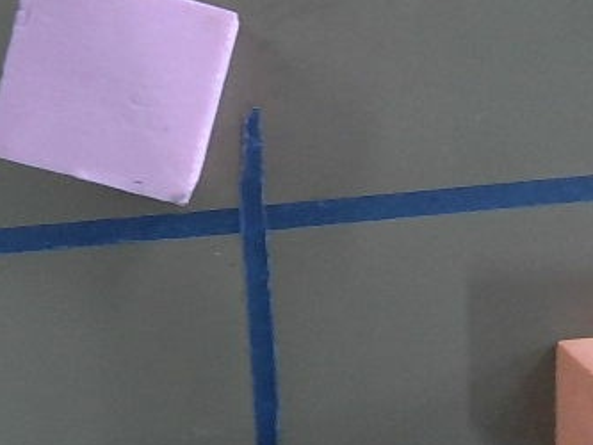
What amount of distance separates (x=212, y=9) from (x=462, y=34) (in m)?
0.108

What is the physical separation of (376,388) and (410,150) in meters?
0.093

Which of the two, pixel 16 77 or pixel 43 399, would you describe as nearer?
pixel 16 77

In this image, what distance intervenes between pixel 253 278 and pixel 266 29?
0.094m

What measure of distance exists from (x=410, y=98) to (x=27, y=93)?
139mm

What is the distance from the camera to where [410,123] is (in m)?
0.309

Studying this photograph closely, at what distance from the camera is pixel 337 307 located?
32.0cm

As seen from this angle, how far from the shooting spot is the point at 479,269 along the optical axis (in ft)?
1.052

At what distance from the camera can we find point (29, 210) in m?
0.306

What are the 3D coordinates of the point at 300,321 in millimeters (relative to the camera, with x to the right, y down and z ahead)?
(1, 38, 320)

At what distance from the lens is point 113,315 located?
315mm

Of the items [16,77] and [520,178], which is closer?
[16,77]

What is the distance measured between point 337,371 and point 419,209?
0.070 meters

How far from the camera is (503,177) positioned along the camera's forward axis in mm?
315

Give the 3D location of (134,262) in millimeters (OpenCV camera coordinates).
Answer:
(-61, 15, 312)

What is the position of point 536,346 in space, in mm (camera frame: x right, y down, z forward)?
(93, 48, 327)

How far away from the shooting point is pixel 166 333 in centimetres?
31.7

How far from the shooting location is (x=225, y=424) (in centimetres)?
32.5

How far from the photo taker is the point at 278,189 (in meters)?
0.310

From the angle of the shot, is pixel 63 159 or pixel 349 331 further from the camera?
pixel 349 331

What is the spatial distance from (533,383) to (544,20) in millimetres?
140
